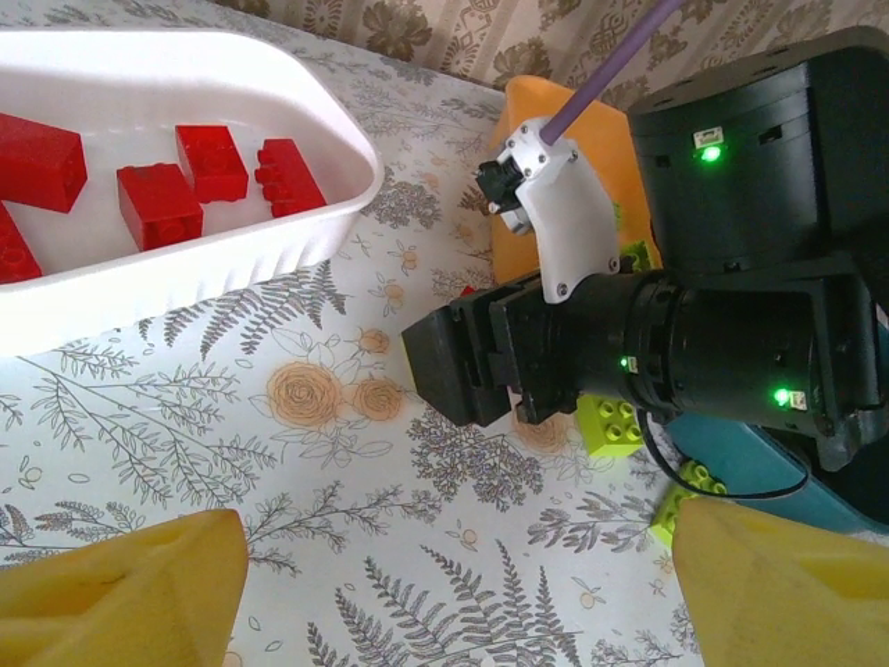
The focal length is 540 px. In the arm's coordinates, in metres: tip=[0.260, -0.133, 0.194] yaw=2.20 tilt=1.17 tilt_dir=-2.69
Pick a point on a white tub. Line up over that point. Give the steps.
White tub: at (328, 132)
Spot straight below the gripper: below the picture
Offset right in the picture ≈ -0.037 m
Offset up in the picture ≈ 0.295 m
Picture right, in the arm's axes = (cos(yaw), sin(yaw)) = (cos(2.20), sin(2.20)) = (-0.589, 0.808)
Picture up, in the arm's axes = (-sin(yaw), cos(yaw)) = (-0.808, -0.589)
Move = offset right × picture right + offset up × picture up = -0.037 × (-0.589, 0.808) + 0.295 × (-0.808, -0.589) = (-0.217, -0.204) m
Goal = tip + move = (0.260, -0.133) + (-0.217, -0.204) = (0.043, -0.337) m
Length of the move = √((-0.217)² + (-0.204)²) = 0.298 m
Already lined up (within 0.02 m)? 0.298 ≥ 0.02, so no
